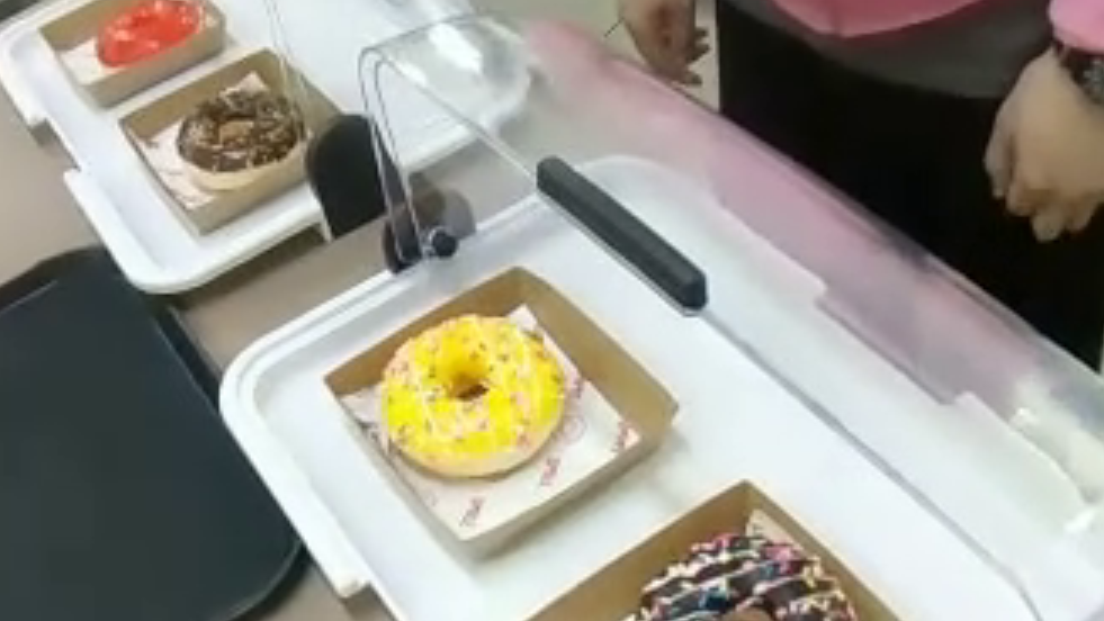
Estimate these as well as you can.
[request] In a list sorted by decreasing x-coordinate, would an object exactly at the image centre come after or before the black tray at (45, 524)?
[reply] before
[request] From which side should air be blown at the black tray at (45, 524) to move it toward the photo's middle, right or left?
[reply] left
